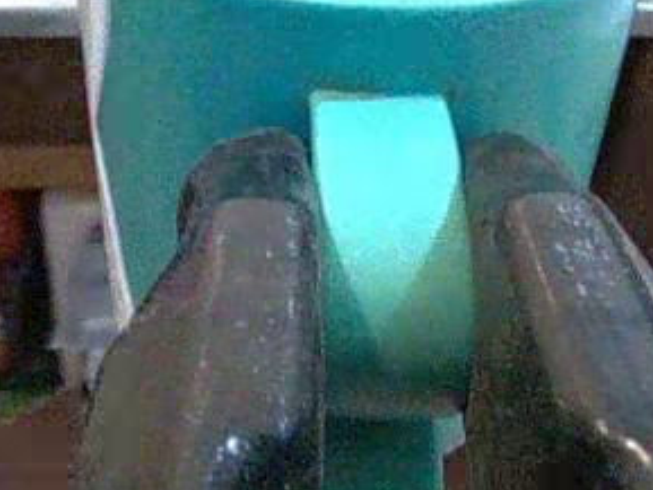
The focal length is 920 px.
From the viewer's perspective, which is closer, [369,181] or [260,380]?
[260,380]

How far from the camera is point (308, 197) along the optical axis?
8.3 cm

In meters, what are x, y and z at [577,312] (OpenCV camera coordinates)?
(0.017, 0.005, 0.066)

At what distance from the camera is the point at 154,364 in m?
0.06

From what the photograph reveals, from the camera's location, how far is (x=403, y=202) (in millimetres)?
86

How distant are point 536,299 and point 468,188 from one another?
0.02 m

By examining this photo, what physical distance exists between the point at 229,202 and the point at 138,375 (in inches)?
0.77

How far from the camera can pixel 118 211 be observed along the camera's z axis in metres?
0.13

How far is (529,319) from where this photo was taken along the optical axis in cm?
6.7

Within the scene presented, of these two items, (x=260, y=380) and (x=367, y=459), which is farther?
(x=367, y=459)

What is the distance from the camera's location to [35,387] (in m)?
1.17

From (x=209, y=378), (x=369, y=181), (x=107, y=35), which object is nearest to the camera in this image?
(x=209, y=378)

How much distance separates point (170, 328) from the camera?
66 mm

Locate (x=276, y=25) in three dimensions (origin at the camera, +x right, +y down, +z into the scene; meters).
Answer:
(-0.005, -0.022, 0.090)

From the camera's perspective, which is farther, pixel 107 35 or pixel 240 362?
pixel 107 35

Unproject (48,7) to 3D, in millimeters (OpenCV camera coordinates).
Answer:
(-128, -109, 405)

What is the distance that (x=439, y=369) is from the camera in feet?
0.27

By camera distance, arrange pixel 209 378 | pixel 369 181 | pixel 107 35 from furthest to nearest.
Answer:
pixel 107 35 → pixel 369 181 → pixel 209 378

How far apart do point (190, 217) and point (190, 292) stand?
0.02m

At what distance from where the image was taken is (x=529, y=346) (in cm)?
6.7

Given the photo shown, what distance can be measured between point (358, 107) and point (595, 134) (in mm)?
45

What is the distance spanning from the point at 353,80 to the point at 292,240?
0.03 m

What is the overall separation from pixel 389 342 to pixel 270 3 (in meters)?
0.03
